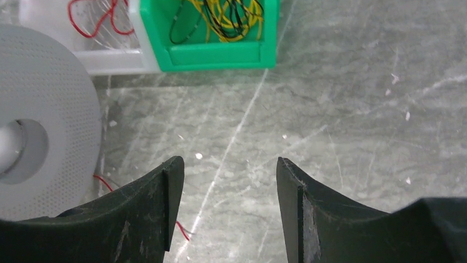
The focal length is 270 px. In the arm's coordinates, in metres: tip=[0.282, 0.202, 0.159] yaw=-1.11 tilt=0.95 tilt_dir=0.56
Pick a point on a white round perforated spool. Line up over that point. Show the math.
White round perforated spool: at (31, 85)
Spot straight below the gripper: (253, 157)
Offset right in the picture ≈ -0.175 m
Offset up in the picture ≈ 0.060 m
Picture right, in the arm's axes = (cos(yaw), sin(yaw)) = (cos(-1.11), sin(-1.11)) = (0.445, -0.896)
Picture up, in the arm's axes = (-sin(yaw), cos(yaw)) = (0.896, 0.445)
Move = offset right × picture right + offset up × picture up = -0.175 × (0.445, -0.896) + 0.060 × (0.896, 0.445) = (-0.024, 0.183) m
Goal = tip + move = (0.282, 0.202) + (-0.024, 0.183) = (0.258, 0.385) m
Length of the move = √((-0.024)² + 0.183²) = 0.185 m
Lined up before the move (within 0.02 m)? 0.185 ≥ 0.02, so no
